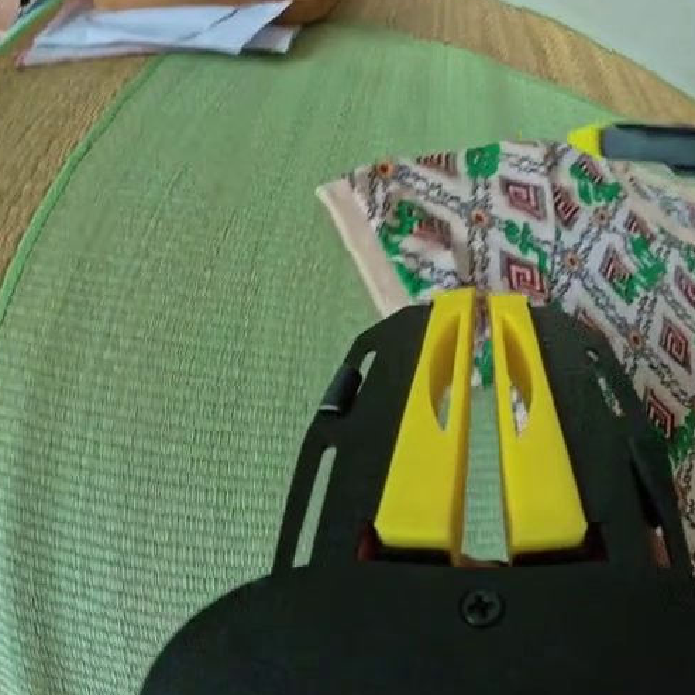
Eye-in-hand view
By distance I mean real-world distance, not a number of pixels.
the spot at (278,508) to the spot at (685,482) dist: 0.290 m
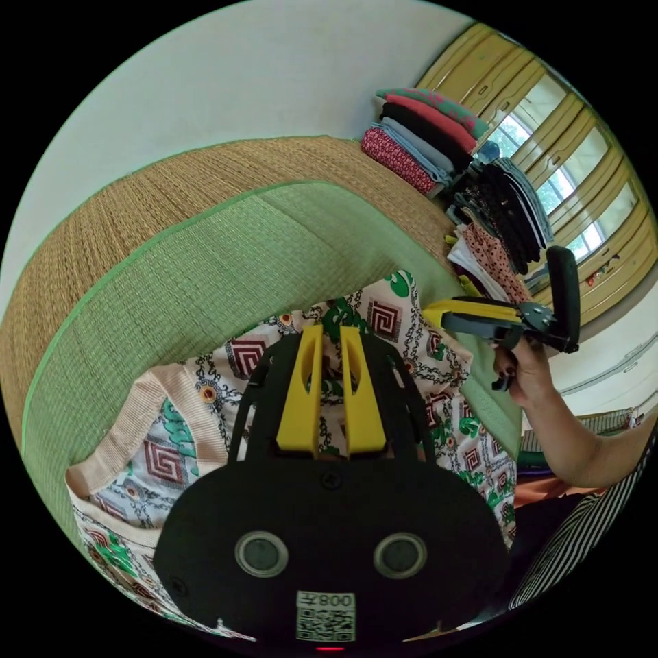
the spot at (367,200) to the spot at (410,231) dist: 0.138 m
